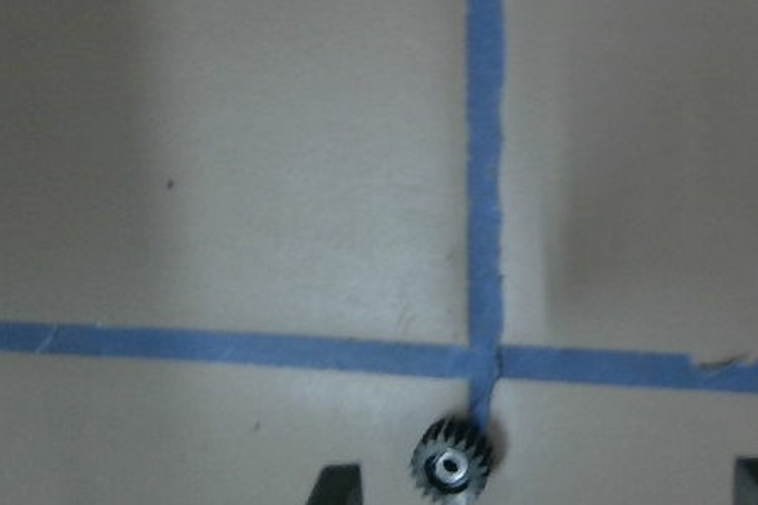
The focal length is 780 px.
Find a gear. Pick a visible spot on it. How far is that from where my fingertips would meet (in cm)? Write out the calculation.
Where the fingertips would meet: at (544, 494), depth ≈ 16.0 cm
Gear: at (452, 457), depth ≈ 21.6 cm
Forward = object depth − fingertip depth = 21.6 − 16.0 = 5.6 cm
Right of the fingertips ≈ -2.1 cm
Down from the fingertips ≈ 1.0 cm
Distance = √(forward² + right² + down²) = √(5.6² + (-2.1)² + 1.0²) = 6.1 cm
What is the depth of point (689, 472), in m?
0.211
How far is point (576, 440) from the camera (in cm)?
21.6
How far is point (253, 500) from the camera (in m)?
0.241
